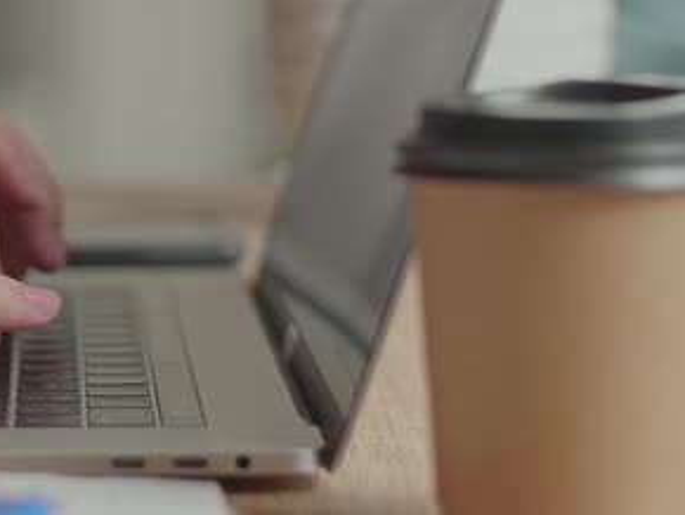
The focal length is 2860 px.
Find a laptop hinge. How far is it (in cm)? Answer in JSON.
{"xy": [298, 364], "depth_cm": 76.8}
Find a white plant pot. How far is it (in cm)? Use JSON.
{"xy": [516, 43], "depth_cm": 108.8}
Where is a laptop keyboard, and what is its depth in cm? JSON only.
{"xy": [10, 379], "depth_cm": 75.2}
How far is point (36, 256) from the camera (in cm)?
88.9
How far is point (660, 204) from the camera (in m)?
0.584
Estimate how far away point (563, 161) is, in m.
0.582
